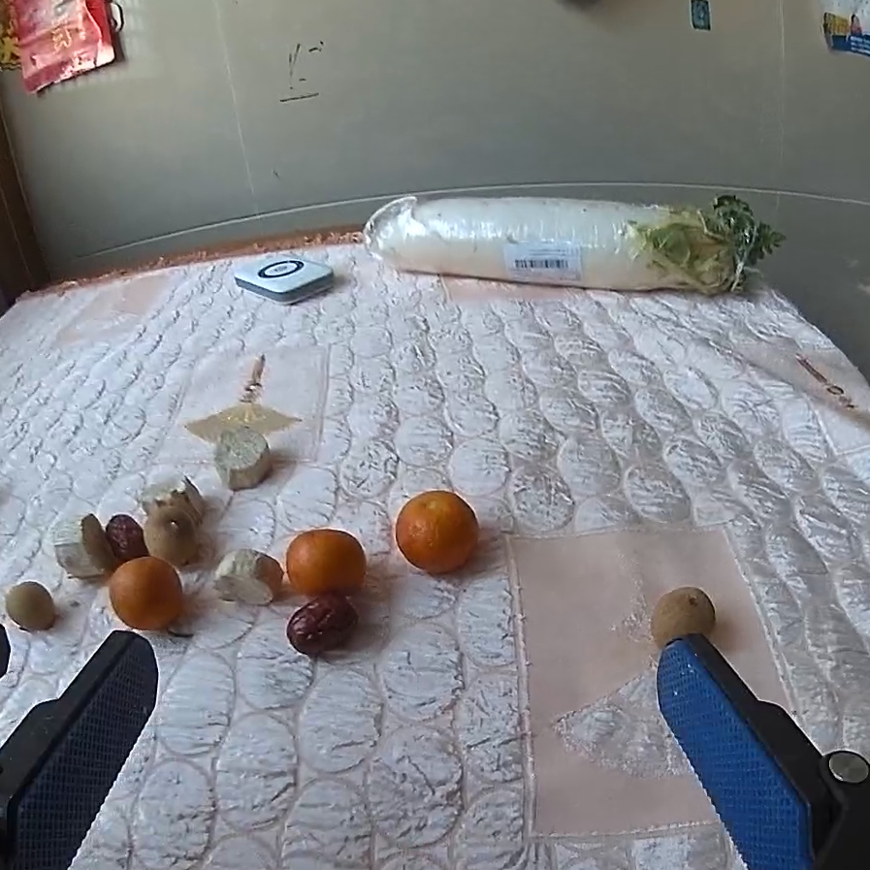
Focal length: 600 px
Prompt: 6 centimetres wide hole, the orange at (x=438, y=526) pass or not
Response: Yes

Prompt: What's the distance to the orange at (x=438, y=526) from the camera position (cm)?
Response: 23.6

